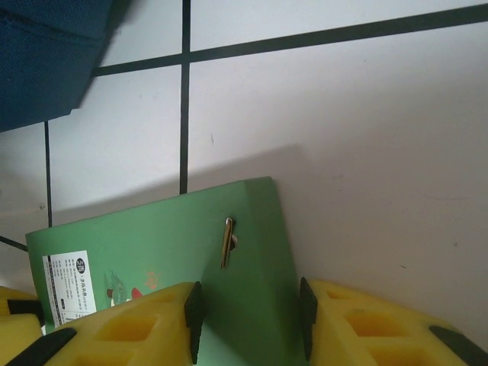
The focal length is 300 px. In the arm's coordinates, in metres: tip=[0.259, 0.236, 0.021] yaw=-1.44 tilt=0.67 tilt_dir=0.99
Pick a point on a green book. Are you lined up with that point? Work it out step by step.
Green book: at (95, 263)
Where the gripper would land if lowered straight down: (250, 297)
Gap right in the image ~ -0.073 m
Gap up in the image ~ 0.002 m
Image right, in the arm's axes = (cos(yaw), sin(yaw)) = (cos(-1.44), sin(-1.44)) = (0.130, -0.991)
Image up, in the arm's axes = (-sin(yaw), cos(yaw)) = (0.991, 0.130)
Move = gap right * image right + gap up * image up = -0.073 * (0.130, -0.991) + 0.002 * (0.991, 0.130) = (-0.008, 0.073) m
Target = tip + move = (0.259, 0.236) + (-0.008, 0.073) = (0.251, 0.309) m
Distance to move = sqrt((-0.008)**2 + 0.073**2) = 0.073 m
Lined up (within 0.02 m)? 0.073 >= 0.02, so no
